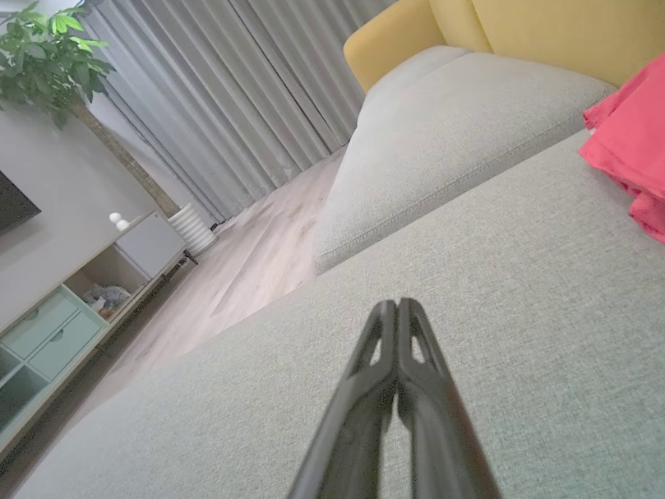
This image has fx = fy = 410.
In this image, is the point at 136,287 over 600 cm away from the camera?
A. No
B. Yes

A.

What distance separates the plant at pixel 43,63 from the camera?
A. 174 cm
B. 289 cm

B.

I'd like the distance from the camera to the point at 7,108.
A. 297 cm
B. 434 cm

A.

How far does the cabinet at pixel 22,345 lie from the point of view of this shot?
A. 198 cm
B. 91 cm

A.

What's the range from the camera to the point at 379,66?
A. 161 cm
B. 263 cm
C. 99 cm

B.

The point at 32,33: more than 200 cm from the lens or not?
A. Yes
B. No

A.

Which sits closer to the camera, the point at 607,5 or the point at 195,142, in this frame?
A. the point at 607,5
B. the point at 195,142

A.

